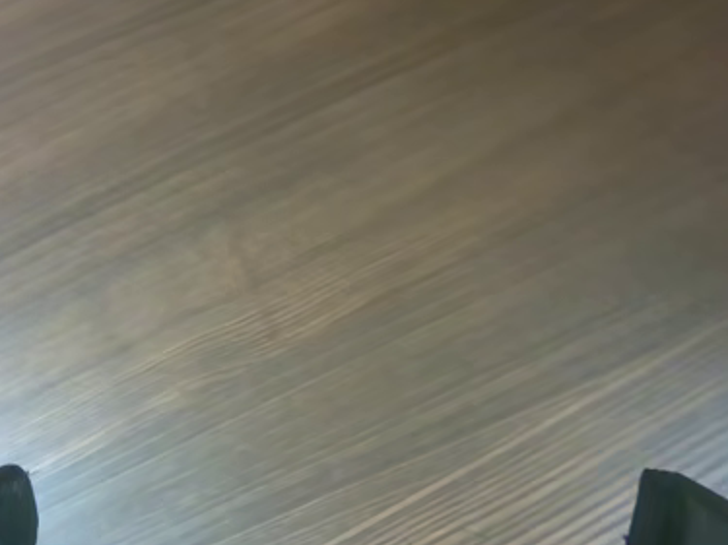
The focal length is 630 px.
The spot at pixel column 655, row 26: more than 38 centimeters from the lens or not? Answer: yes
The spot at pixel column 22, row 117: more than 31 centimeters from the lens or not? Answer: yes
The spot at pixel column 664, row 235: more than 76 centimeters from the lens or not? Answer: no
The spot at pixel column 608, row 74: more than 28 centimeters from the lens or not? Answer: yes
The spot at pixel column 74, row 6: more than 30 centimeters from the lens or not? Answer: yes
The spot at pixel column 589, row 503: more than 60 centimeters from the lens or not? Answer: no
